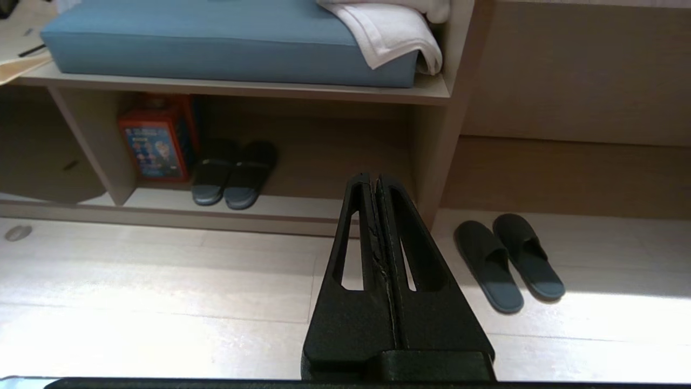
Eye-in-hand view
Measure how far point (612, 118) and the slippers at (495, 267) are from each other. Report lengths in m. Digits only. 0.809
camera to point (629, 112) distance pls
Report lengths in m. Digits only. 1.206
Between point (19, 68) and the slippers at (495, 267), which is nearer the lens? point (19, 68)
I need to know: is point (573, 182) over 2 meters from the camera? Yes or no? No
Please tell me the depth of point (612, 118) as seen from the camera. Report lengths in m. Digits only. 1.223
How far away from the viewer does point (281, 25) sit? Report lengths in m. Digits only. 0.661
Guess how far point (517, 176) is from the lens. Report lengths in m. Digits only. 1.153
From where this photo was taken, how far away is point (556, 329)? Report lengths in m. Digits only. 0.778
